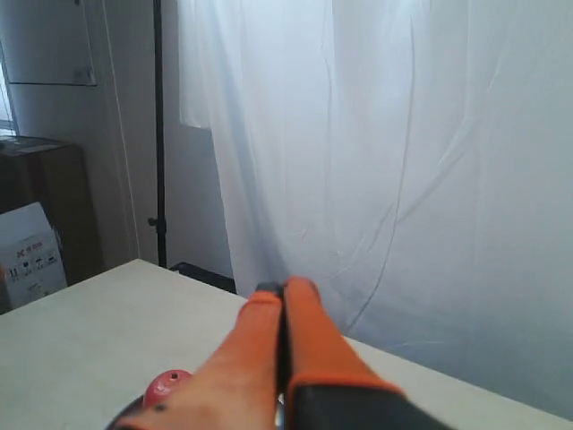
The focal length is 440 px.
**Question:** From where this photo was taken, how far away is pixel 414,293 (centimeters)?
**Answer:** 88.0

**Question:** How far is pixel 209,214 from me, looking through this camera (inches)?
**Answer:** 61.4

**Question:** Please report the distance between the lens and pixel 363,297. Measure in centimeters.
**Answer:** 96.3

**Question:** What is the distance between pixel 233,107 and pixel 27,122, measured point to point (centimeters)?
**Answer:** 177.5

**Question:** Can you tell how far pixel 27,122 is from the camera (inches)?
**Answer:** 92.9

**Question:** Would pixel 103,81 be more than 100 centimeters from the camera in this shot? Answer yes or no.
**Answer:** yes

